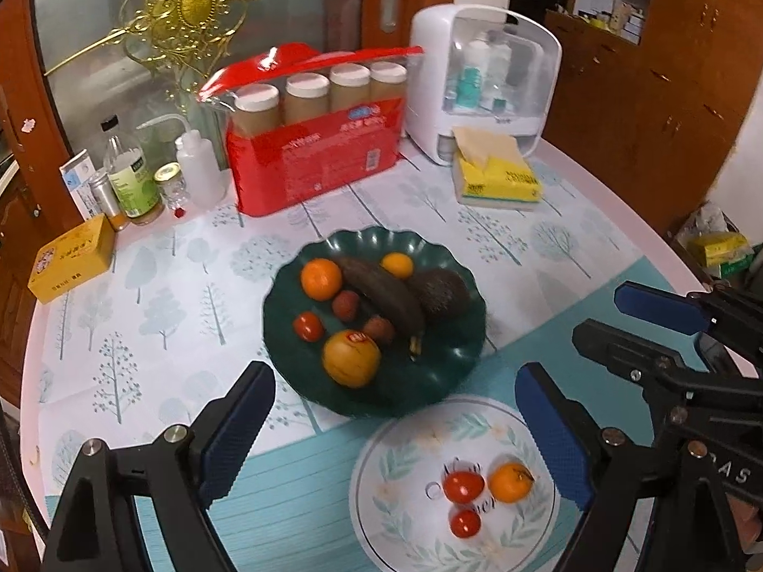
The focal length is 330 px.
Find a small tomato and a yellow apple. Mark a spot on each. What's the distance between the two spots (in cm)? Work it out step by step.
Small tomato: at (308, 327), depth ≈ 33.2 cm
Yellow apple: at (351, 358), depth ≈ 28.3 cm
Gap across the image ≈ 5.4 cm
Depth gap = 33.2 - 28.3 = 4.9 cm
Straight-line distance = sqrt(gap across the image^2 + depth gap^2) = sqrt(5.4^2 + 4.9^2) = 7.3 cm
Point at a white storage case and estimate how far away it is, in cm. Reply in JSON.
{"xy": [483, 84], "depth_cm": 52.0}
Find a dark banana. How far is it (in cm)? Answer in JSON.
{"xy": [383, 292], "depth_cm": 33.2}
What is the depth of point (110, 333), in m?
0.322
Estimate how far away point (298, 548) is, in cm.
21.1
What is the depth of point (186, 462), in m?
0.062
